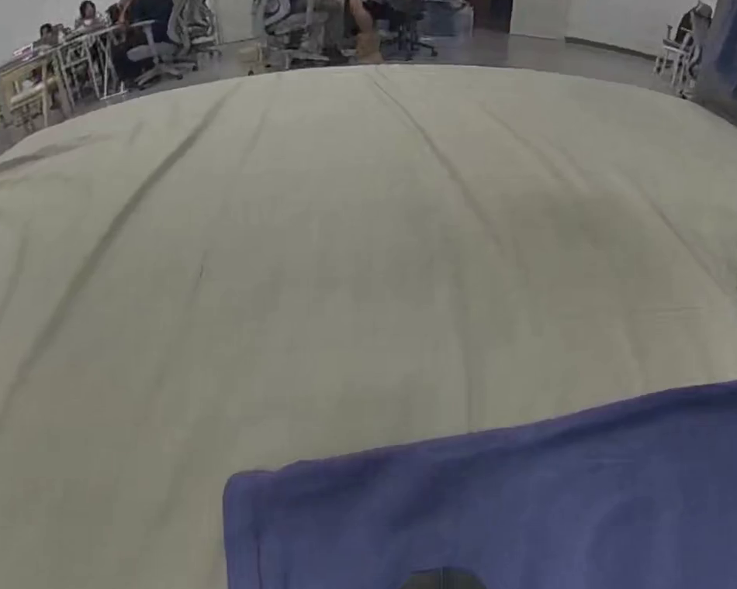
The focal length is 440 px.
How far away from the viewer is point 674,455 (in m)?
0.194

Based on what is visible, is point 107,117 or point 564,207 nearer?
point 564,207

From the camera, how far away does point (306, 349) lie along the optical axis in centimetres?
28.1

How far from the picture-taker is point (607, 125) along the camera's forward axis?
0.668 metres

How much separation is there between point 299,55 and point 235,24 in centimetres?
304.7

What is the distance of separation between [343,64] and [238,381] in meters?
3.971

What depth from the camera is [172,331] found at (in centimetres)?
30.5

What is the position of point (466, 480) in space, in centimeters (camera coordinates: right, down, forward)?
(4.7, 9.1, 19.9)

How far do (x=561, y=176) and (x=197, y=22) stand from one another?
207.60 inches

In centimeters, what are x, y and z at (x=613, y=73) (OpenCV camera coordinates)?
(274.2, -279.7, 438.1)

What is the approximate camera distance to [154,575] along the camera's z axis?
0.567 ft

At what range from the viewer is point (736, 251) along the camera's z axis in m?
0.369

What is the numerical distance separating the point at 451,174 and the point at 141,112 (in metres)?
0.737

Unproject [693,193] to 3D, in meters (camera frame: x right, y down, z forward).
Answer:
(0.417, -0.156, 0.474)

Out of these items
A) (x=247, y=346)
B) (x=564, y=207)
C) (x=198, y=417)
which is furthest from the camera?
(x=564, y=207)

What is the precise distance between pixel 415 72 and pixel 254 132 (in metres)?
0.472

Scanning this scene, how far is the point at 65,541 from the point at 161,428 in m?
0.090

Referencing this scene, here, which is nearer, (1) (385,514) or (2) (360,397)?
(1) (385,514)

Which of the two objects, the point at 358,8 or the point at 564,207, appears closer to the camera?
the point at 564,207

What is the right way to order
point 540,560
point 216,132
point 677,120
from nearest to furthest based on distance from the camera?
point 540,560
point 216,132
point 677,120

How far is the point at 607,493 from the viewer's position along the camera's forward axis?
182mm

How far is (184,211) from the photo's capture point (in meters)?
0.446

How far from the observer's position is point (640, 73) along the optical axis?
4732 mm
